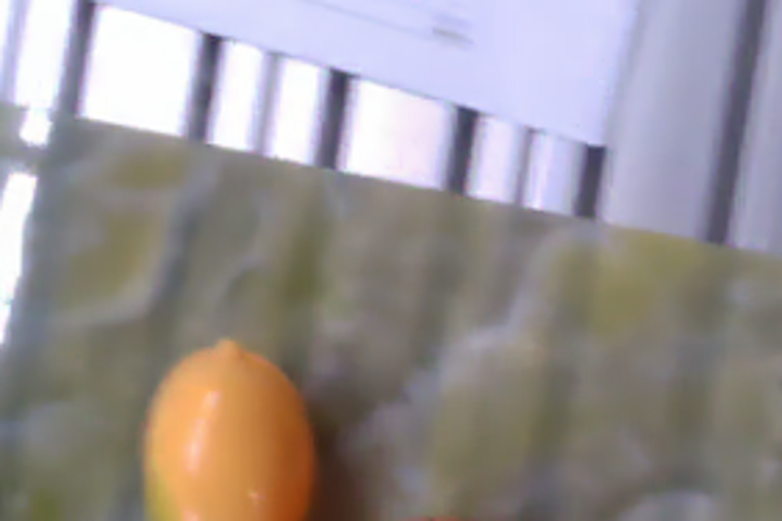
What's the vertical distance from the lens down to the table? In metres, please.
0.368
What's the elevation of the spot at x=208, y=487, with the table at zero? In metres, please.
0.032
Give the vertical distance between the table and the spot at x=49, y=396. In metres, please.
0.000
